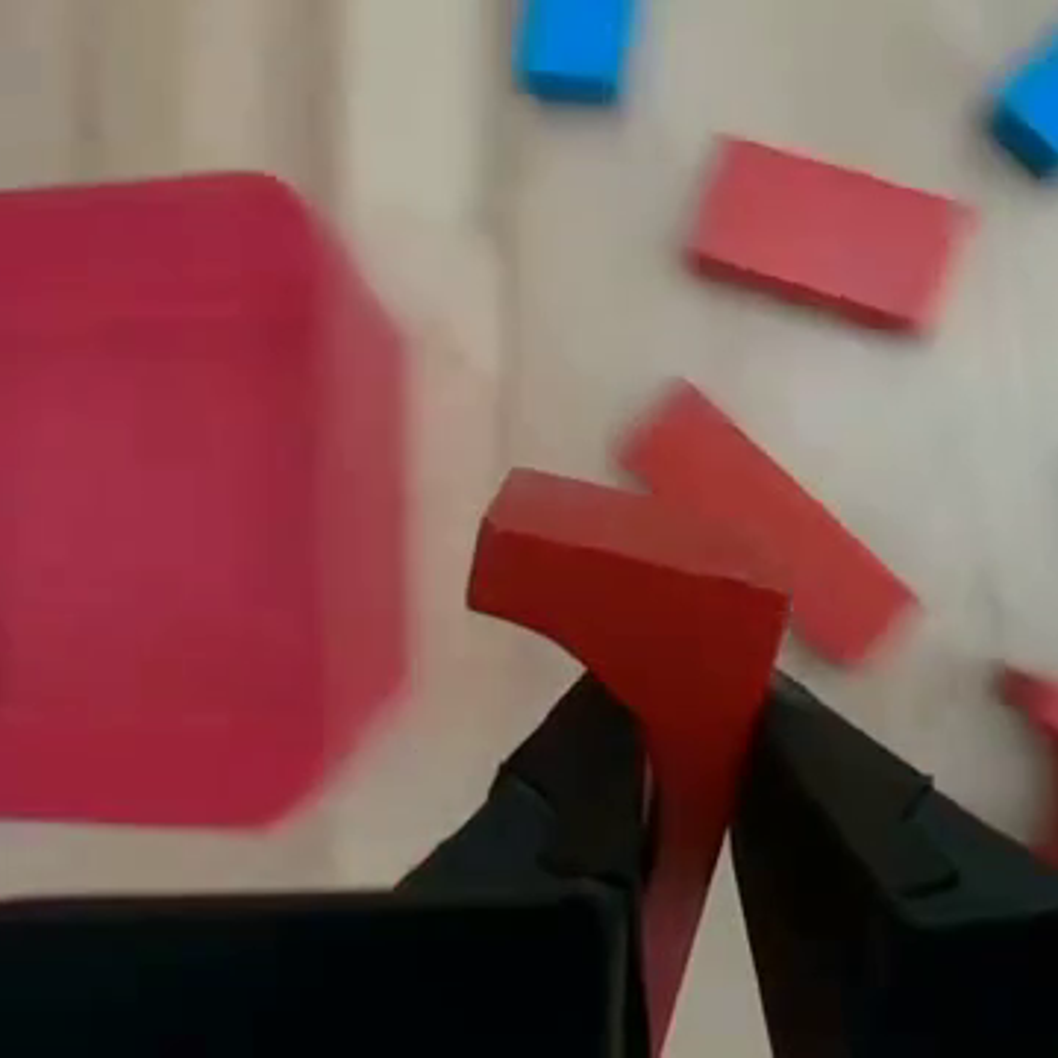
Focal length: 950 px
Could you tell me the width of the red block located at (818, 233)? I need it in inches. Roughly 1.2 inches.
Which lies at the greater depth: the red tray located at (33, 398) or the red block located at (818, 233)? the red tray
Estimate the actual length of the red block located at (818, 233). I need it in inches. 2.3 inches, roughly.
